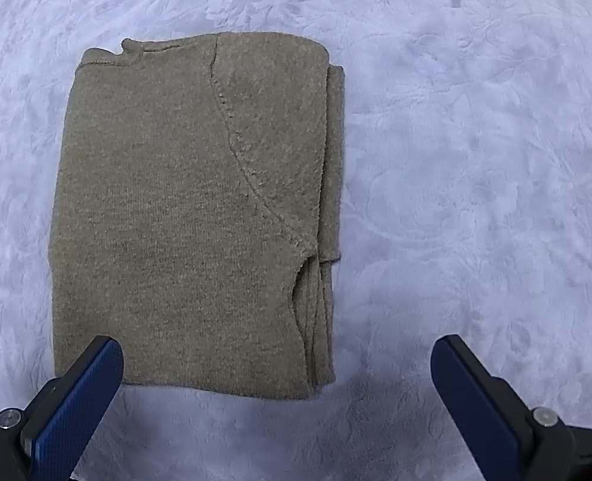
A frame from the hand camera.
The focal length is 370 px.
[INFO] the narrow rectangle at (x=190, y=216) camera distance: 23.5 cm
[INFO] 3D dist the narrow rectangle at (x=190, y=216) to the bed at (x=494, y=97): 24.8 cm
[INFO] distance from the point at (x=222, y=433) to the point at (x=365, y=289): 14.7 cm
[INFO] line length the point at (x=6, y=245) to the point at (x=567, y=341): 51.1 cm
